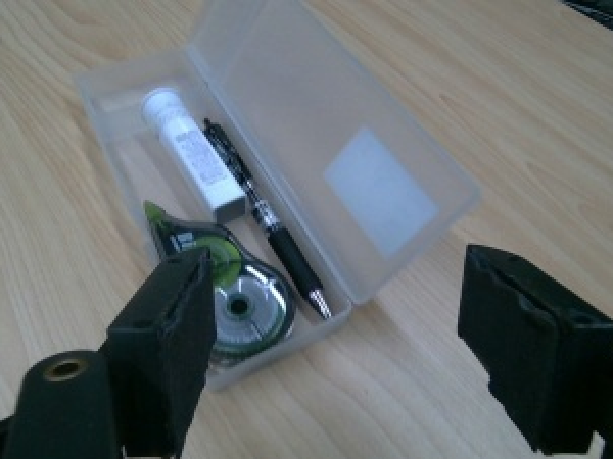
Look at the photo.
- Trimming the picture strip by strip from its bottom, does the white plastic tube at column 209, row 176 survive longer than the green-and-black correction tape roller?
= yes
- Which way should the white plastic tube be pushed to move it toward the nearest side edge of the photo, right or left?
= left
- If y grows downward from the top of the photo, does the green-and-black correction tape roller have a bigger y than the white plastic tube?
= yes
